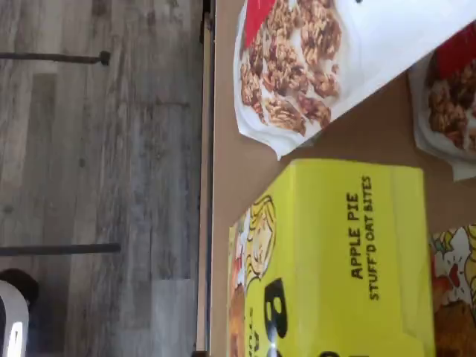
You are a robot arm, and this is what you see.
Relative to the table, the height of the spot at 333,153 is 0.0 cm.
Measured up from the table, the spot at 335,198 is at 15.3 cm.
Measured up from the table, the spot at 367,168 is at 15.3 cm.
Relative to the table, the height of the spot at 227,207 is 0.0 cm.
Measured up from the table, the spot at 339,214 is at 15.3 cm.
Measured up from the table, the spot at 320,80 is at 10.4 cm.
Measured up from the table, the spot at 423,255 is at 15.1 cm.
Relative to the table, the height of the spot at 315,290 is 15.2 cm.
